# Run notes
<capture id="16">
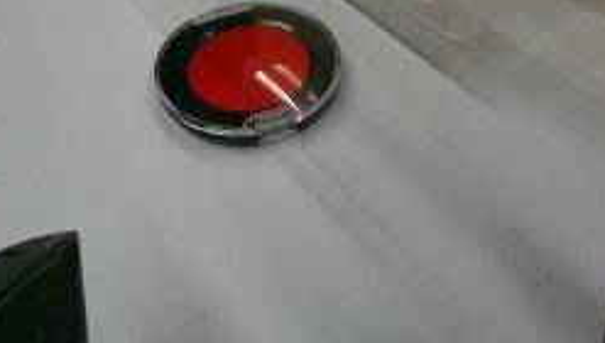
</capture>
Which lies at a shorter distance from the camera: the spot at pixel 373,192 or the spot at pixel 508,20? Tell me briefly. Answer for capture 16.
The nearer one is the spot at pixel 373,192.
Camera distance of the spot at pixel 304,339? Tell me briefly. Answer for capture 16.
Depth: 5.2 inches.
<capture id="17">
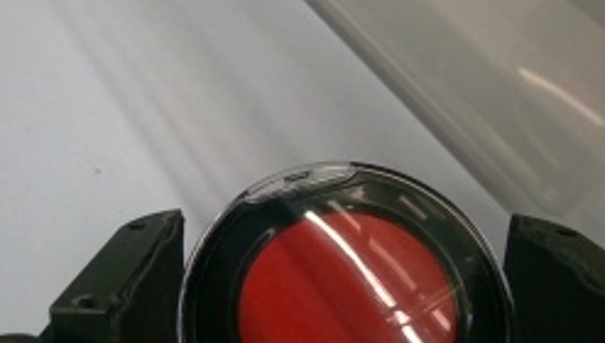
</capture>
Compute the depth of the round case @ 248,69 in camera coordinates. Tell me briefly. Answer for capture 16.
I'd say 7.1 inches.
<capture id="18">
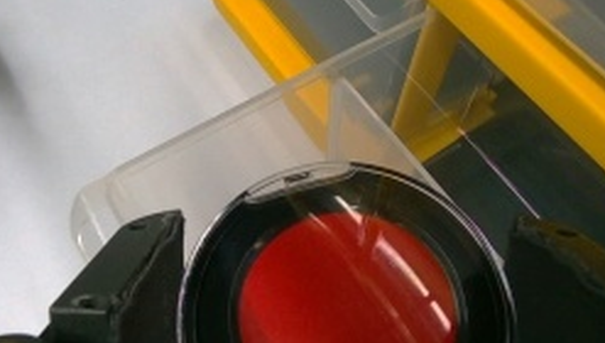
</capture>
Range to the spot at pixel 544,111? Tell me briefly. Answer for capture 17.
Approximately 5.9 inches.
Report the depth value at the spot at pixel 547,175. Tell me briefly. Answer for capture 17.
The spot at pixel 547,175 sits about 5.5 inches away.
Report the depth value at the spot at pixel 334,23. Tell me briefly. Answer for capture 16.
Roughly 8.0 inches.
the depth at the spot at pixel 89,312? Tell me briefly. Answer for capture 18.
Estimated at 2.5 inches.
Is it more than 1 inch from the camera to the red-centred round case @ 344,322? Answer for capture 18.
yes
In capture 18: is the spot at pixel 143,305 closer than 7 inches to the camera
yes
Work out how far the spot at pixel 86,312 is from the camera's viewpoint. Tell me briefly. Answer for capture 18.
About 2.5 inches from the camera.
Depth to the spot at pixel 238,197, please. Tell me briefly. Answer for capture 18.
Somewhere near 3.7 inches.
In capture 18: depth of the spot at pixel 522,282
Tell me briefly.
Depth: 3.6 inches.
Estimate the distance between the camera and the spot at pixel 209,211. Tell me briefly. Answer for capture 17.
The depth is 5.2 inches.
